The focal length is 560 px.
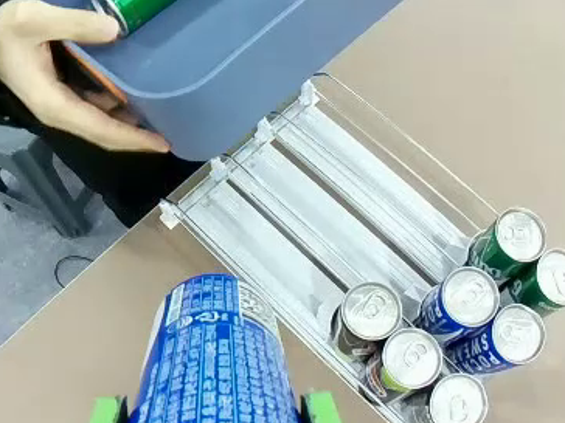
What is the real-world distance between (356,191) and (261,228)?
11.7 centimetres

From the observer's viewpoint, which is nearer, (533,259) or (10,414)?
(533,259)

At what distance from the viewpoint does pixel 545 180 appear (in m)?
0.655

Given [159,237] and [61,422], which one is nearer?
[61,422]

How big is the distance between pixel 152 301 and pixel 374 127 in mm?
335

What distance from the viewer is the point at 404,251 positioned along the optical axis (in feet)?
2.005

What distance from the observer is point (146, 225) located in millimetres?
618

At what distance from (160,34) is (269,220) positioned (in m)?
0.252

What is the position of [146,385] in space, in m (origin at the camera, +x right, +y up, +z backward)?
(-0.035, -0.045, -0.138)

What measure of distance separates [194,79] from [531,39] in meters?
0.560

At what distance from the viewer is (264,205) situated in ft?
2.061

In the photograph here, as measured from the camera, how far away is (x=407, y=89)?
2.294 feet

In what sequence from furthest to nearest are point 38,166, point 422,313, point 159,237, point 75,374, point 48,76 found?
point 38,166, point 159,237, point 75,374, point 422,313, point 48,76

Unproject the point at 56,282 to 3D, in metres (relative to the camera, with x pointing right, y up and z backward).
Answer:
(-0.638, -0.199, -1.485)

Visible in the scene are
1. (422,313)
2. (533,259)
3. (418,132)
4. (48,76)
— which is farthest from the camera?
(418,132)

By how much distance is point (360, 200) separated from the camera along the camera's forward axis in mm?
633

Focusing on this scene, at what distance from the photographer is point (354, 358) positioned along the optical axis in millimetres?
550

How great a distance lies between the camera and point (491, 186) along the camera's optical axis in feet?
2.130

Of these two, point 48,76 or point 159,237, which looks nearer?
point 48,76

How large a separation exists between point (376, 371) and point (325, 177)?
0.245 m

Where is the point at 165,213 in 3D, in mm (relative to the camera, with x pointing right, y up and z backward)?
(-129, -1, -610)

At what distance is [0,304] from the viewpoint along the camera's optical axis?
1457 mm

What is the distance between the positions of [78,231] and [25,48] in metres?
1.250
